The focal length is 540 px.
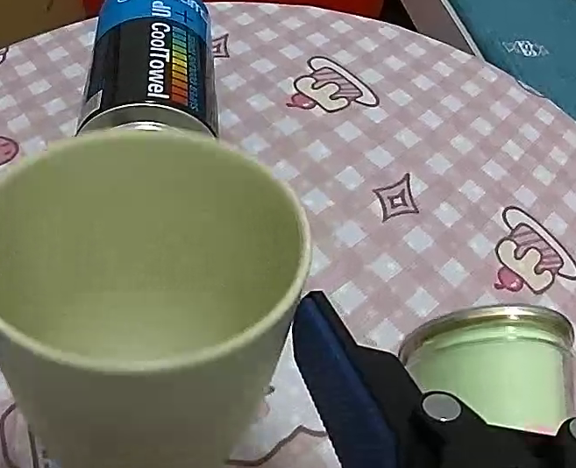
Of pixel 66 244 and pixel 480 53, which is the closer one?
pixel 66 244

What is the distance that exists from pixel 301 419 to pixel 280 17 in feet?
0.88

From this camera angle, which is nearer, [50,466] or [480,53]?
[50,466]

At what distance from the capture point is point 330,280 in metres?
0.24

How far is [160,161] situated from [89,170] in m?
0.02

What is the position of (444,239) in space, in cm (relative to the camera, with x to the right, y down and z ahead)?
(7.8, 0.4, 26.0)

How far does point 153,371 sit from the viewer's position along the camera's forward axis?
93 mm

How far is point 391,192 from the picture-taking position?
0.898ft

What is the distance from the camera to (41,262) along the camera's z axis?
14.1 centimetres

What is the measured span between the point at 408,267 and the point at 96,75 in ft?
0.55

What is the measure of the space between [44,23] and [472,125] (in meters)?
0.83

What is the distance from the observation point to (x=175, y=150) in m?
0.14

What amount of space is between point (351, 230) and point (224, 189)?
12.3cm

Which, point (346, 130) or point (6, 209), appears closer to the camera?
point (6, 209)

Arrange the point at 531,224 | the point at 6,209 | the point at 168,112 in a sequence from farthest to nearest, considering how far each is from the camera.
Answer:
the point at 531,224
the point at 168,112
the point at 6,209

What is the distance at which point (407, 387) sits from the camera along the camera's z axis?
9.1 cm

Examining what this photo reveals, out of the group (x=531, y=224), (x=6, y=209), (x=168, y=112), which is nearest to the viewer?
(x=6, y=209)

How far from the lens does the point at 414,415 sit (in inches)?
3.29

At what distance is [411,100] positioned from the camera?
12.48 inches

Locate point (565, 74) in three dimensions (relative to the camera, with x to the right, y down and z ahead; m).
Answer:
(0.503, -0.246, 0.833)

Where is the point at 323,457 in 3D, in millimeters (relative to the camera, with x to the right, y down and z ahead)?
(18, 85, 196)

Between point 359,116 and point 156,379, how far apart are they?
0.783ft

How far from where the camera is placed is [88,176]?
0.464 ft
